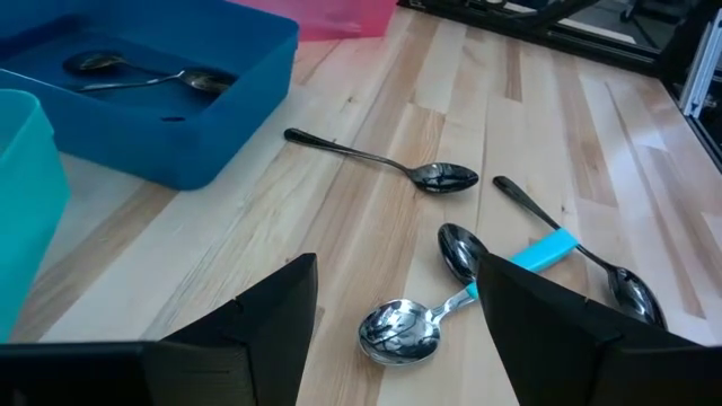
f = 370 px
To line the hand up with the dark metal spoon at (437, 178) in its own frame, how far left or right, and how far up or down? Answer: Right by 1.9 in; down by 1.1 in.
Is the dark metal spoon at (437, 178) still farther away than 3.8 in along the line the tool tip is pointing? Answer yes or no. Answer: Yes.
